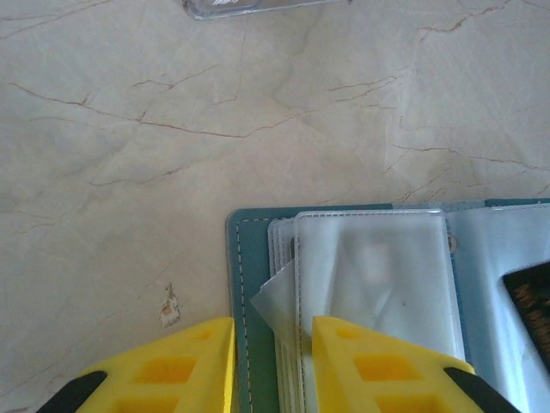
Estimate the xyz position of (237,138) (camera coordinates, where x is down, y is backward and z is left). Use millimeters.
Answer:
(-21, -104, 10)

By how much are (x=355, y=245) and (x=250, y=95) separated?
5.7cm

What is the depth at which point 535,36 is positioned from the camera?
16.2cm

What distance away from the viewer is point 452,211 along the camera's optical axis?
0.13m

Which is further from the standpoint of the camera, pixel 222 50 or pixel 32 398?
pixel 222 50

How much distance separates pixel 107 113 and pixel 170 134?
17 mm

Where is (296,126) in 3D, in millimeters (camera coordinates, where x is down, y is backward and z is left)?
(-27, -111, -9)

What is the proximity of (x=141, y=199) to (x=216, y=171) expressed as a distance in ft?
0.07

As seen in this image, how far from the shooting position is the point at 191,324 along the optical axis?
0.306ft

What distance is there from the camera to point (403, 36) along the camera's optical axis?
0.434 feet

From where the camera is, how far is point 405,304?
103mm

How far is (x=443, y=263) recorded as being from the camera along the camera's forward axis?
4.34 inches

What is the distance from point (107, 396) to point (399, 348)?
56mm

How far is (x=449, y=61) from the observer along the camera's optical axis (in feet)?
0.46

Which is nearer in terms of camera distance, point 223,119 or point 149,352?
point 149,352

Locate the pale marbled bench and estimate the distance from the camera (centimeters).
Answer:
(130, 172), 9.2 centimeters

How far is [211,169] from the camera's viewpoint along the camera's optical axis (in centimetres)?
10.0
